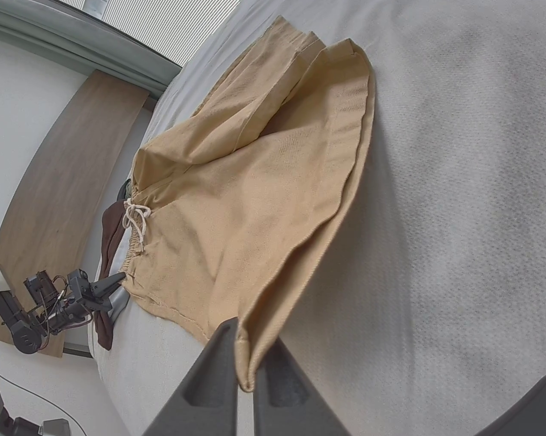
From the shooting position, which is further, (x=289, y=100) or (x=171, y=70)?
(x=171, y=70)

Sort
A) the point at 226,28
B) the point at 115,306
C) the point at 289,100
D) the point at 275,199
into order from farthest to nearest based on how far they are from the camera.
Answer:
the point at 226,28 → the point at 115,306 → the point at 289,100 → the point at 275,199

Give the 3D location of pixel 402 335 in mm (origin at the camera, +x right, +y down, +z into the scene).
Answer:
(62, 55, 92)

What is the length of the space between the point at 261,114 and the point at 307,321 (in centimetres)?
16.1

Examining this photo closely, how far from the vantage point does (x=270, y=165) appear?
167 millimetres

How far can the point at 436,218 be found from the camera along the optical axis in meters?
0.096

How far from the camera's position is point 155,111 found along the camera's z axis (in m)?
1.060

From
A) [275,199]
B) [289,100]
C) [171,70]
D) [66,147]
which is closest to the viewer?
[275,199]

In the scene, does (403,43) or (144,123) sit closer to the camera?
(403,43)

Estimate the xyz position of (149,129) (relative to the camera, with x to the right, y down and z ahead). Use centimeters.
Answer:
(-58.5, -42.3, 91.5)

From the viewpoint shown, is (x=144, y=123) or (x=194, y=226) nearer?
(x=194, y=226)

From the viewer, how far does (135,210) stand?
13.92 inches

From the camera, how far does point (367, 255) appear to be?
11.7cm

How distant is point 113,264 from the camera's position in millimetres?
425

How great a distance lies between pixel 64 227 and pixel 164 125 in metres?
0.638

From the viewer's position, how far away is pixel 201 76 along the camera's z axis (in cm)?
53.5

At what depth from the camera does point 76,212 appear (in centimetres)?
75.3

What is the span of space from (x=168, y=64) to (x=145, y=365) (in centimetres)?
140.6

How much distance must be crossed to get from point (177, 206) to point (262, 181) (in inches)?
5.84

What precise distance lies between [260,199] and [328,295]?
0.079 metres

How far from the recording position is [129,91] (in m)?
1.052

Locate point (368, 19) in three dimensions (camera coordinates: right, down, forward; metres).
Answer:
(0.097, -0.184, 0.156)

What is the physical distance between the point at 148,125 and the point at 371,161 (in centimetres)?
126.7
